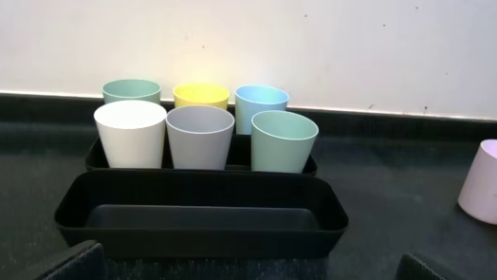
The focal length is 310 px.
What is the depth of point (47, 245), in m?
0.28
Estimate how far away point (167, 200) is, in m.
0.34
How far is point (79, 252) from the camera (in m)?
0.09
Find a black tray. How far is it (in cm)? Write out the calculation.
Location: (198, 244)
Edge pixels: (55, 214), (345, 214)
Span in the image = 345 - 55 = 290 px
Actual span ≈ 26.3 cm
Depth = focal length · actual span / span in the image = 310 · 26.3 / 290 = 28.1 cm
